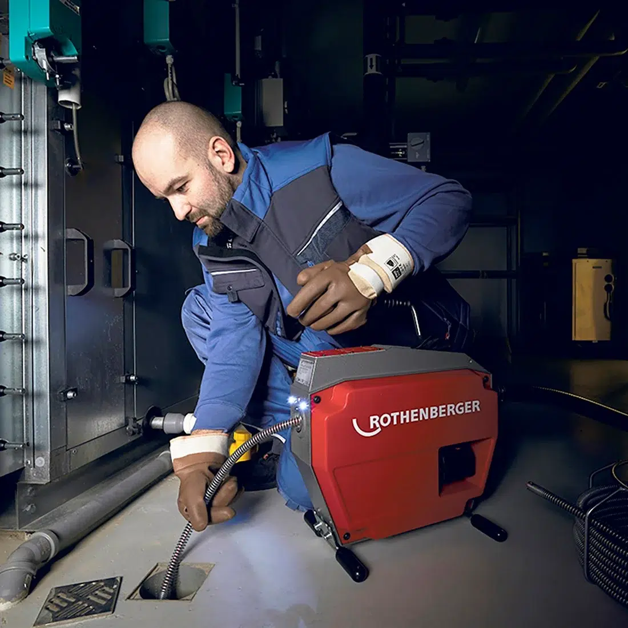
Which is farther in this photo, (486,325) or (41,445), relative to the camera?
(486,325)

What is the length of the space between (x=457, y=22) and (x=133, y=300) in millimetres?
3007

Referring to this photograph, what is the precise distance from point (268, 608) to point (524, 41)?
370cm

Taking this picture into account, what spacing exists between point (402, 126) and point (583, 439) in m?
3.92

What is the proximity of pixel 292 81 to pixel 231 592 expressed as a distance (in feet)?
9.91

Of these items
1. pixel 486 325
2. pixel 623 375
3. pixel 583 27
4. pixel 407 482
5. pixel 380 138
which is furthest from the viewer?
pixel 486 325

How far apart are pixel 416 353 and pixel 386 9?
241cm

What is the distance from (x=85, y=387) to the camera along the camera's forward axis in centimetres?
149

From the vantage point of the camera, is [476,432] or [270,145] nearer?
[476,432]

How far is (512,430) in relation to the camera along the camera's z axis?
222cm

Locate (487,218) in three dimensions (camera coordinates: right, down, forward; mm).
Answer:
(1884, -1033, 5477)

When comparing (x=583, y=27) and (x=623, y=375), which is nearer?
(x=583, y=27)

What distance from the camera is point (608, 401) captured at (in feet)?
9.23

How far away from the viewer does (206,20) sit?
7.02ft

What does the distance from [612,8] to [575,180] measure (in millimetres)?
2924

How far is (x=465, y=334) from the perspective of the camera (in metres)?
1.43

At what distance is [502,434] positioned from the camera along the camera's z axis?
84.6 inches

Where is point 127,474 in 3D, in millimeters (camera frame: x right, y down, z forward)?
(-633, 546, 1712)

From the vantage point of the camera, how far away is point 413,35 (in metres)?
3.59

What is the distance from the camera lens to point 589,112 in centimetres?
457

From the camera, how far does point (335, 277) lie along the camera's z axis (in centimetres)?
100

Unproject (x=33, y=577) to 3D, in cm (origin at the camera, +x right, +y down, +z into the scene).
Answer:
(-58, 54, 104)

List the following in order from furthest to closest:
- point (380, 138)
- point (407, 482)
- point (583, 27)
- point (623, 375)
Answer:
point (623, 375)
point (583, 27)
point (380, 138)
point (407, 482)
